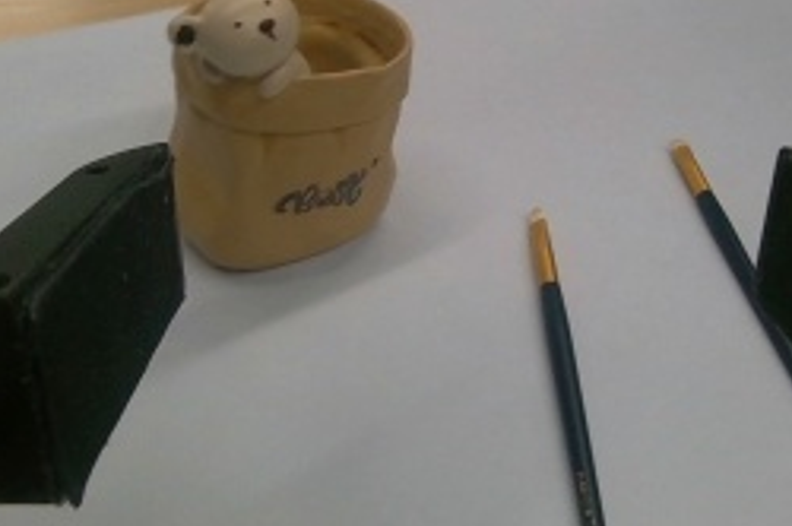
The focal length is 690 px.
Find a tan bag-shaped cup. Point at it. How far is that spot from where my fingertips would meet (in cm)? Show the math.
Where the fingertips would meet: at (457, 216), depth ≈ 11.4 cm
Tan bag-shaped cup: at (283, 160), depth ≈ 21.2 cm
Forward = object depth − fingertip depth = 21.2 − 11.4 = 9.8 cm
Right of the fingertips ≈ -4.5 cm
Down from the fingertips ≈ -1.1 cm
Total distance = √(forward² + right² + down²) = √(9.8² + (-4.5)² + (-1.1)²) = 10.8 cm
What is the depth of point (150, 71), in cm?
33.1
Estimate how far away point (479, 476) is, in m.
0.193
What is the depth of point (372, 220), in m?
0.258
